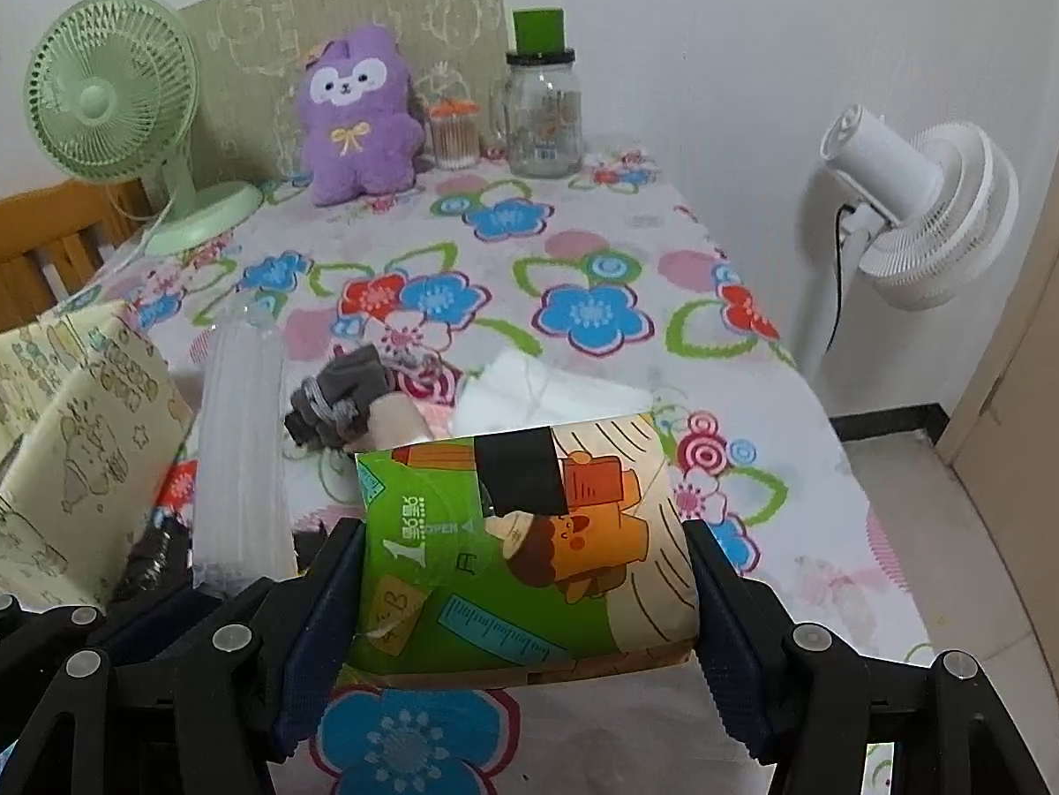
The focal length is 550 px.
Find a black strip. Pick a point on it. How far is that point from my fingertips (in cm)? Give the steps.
Where the fingertips would meet: at (526, 540), depth ≈ 12.9 cm
Black strip: at (516, 469), depth ≈ 11.5 cm
Forward = object depth - fingertip depth = 11.5 - 12.9 = -1.4 cm
Right of the fingertips ≈ -0.2 cm
Down from the fingertips ≈ -2.0 cm
Straight-line distance = √(forward² + right² + down²) = √((-1.4)² + (-0.2)² + (-2.0)²) = 2.4 cm
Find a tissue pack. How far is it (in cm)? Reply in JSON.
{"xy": [526, 553], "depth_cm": 10.3}
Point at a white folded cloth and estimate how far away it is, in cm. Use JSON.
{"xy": [552, 393], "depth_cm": 26.8}
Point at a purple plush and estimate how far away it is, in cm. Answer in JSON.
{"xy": [354, 116], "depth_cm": 51.4}
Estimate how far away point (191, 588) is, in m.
0.110
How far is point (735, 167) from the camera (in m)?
0.694
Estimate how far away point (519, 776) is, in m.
0.163
